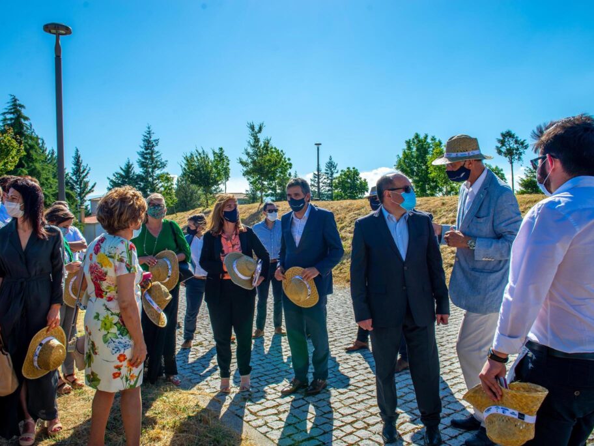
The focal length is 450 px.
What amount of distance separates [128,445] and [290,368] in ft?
9.13

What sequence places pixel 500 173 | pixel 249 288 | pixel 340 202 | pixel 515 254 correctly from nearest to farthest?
pixel 515 254, pixel 249 288, pixel 340 202, pixel 500 173

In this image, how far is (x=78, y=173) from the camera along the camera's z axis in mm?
72459

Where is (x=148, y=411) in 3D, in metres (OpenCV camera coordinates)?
(-1.49, 1.90, 4.49)

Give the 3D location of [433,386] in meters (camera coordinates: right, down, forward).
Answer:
(1.15, 1.38, 3.79)

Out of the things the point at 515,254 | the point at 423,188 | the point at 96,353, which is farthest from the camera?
the point at 423,188

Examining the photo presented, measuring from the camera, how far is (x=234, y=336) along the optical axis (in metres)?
7.53

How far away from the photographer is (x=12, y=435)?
12.5ft

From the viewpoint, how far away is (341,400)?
4736mm

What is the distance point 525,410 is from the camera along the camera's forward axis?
205 cm

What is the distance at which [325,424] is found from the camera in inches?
165

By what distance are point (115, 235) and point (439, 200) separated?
56.9 ft

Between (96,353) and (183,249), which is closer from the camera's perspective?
(96,353)

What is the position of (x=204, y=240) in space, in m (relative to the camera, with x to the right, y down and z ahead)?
(-1.09, 0.20, 5.24)

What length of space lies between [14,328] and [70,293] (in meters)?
0.57

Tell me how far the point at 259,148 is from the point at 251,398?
30.6m

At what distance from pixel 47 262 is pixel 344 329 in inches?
200

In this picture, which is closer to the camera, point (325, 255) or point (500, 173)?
point (325, 255)

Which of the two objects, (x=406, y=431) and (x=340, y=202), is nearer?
(x=406, y=431)

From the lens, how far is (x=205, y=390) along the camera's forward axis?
515 cm

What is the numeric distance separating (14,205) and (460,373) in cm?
504

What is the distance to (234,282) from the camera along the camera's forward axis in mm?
4938

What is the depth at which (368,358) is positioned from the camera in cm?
608
